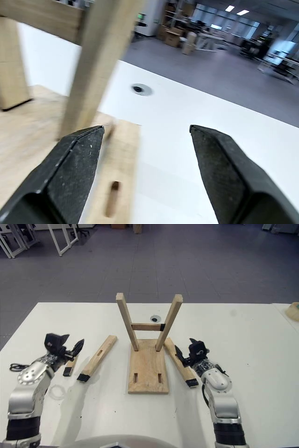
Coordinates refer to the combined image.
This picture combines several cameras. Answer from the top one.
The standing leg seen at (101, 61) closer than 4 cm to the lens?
nope
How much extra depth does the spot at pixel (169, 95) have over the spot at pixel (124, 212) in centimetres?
23.1 cm
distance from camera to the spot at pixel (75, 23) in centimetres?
10.6 cm
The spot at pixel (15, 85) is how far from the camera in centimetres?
16.2 cm
